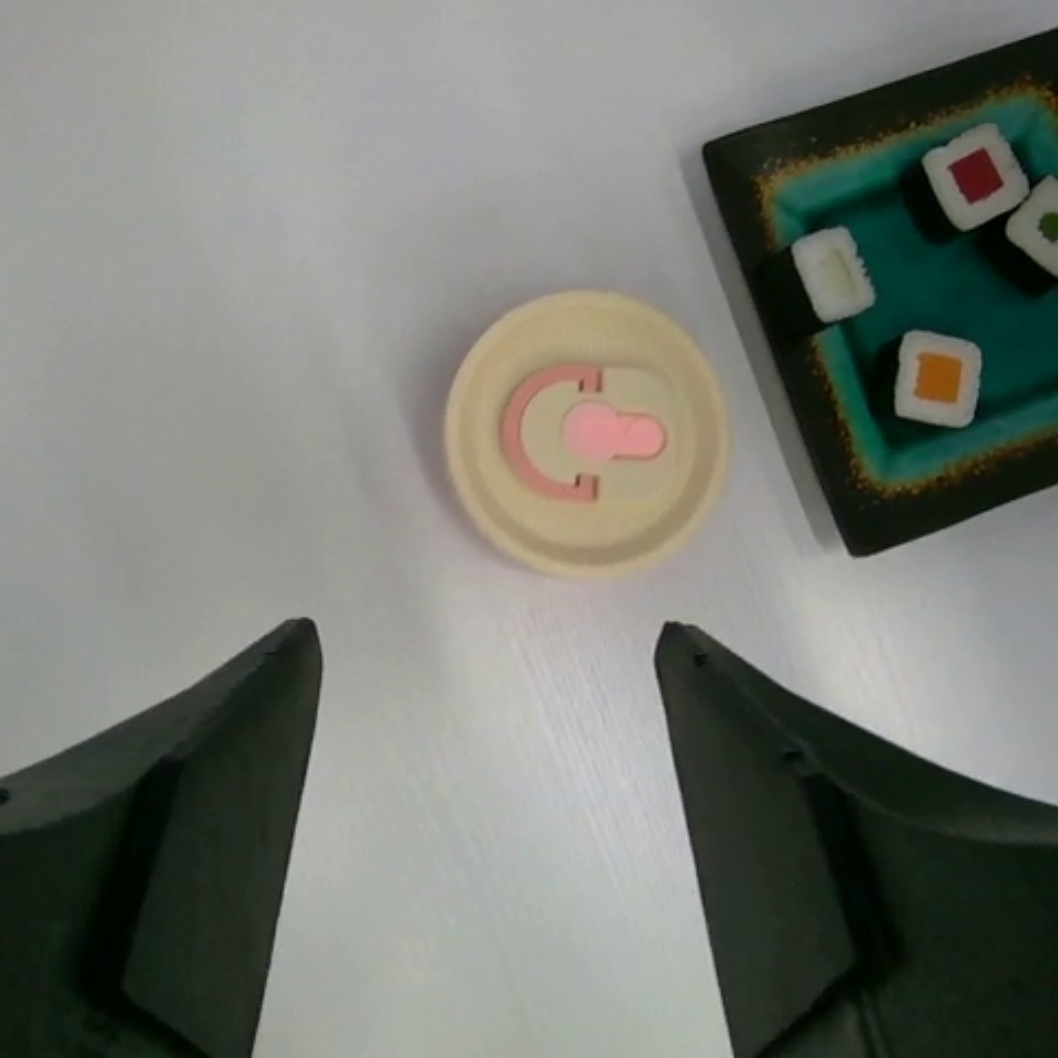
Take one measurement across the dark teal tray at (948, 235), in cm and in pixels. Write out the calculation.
Physical size ≈ 20.5 cm
Edges: (893, 85), (1042, 488)
Apparent size = √((1042 − 893)² + (488 − 85)²) = 430 px
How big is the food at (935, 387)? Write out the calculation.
Physical size ≈ 4.2 cm
Edges: (931, 424), (943, 335)
Apparent size = √((943 − 931)² + (424 − 335)²) = 90 px
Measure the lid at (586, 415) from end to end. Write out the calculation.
Physical size ≈ 11.4 cm
Edges: (586, 292), (586, 576)
Apparent size = 576 − 292 = 284 px
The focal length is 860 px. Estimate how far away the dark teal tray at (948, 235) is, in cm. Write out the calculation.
Distance from the camera = focal length × physical size / apparent size = 860 × 20.5 / 430 = 41.0 cm
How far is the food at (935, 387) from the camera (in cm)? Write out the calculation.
Distance from the camera = focal length × physical size / apparent size = 860 × 4.2 / 90 = 40.1 cm
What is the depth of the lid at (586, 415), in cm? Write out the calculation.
Distance from the camera = focal length × physical size / apparent size = 860 × 11.4 / 284 = 34.5 cm
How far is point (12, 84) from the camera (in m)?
0.39
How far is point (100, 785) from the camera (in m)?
0.08
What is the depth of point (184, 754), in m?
0.09
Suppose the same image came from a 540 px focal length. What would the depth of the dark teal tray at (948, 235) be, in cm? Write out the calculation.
Distance from the camera = focal length × physical size / apparent size = 540 × 20.5 / 430 = 25.7 cm
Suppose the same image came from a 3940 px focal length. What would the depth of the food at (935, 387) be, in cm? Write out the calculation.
Distance from the camera = focal length × physical size / apparent size = 3940 × 4.2 / 90 = 183.9 cm
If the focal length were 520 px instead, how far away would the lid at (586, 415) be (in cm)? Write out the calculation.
Distance from the camera = focal length × physical size / apparent size = 520 × 11.4 / 284 = 20.9 cm
